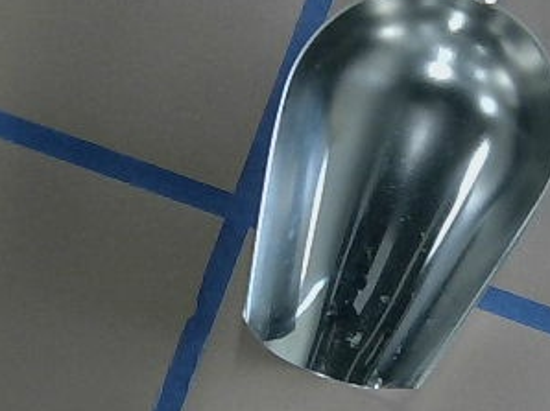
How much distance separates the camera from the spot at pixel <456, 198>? 28.9 cm.
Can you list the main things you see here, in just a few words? A metal scoop, blue tape, a grey-brown surface
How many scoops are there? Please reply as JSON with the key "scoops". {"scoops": 1}
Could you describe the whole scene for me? A shiny silver scoop lies on a plain grey-brown surface, with its wide open end toward the bottom of the view. Strips of blue tape cross the surface and pass beneath the scoop. Bright highlights reflect off the scoop's curved inside, which has some small marks or specks near the open end.
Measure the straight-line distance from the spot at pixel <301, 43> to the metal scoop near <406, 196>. 7.7 cm.
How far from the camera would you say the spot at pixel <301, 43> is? 32.8 cm.
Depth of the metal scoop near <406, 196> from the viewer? 29.4 cm.
